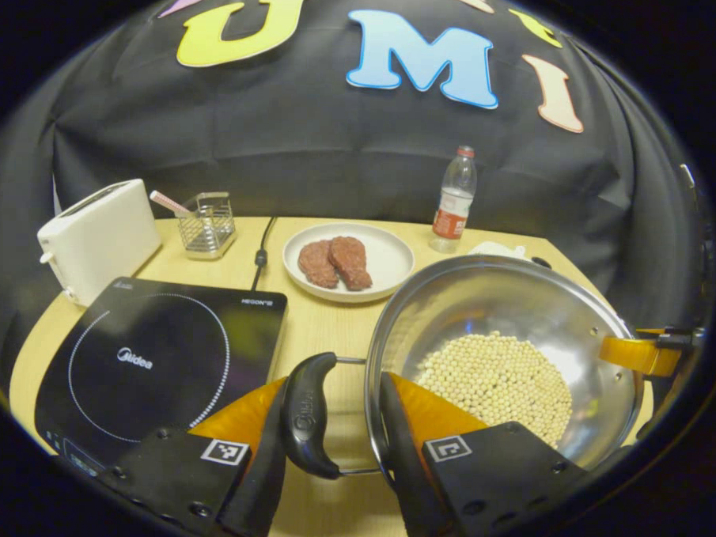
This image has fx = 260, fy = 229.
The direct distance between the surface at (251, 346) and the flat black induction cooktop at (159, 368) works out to 0.098 metres.
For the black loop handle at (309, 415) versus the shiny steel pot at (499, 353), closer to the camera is the black loop handle.
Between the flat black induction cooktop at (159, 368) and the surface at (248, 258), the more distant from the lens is the surface at (248, 258).
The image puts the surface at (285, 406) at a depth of 0.094 metres.
